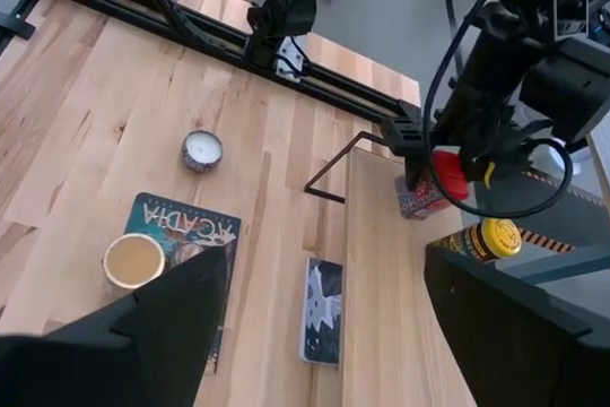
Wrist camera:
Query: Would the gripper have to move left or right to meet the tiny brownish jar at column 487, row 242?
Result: right
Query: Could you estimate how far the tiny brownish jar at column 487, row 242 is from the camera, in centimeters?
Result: 41.2
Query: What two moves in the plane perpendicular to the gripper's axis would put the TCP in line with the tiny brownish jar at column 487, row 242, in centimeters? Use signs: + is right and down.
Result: [20.5, 13.1]
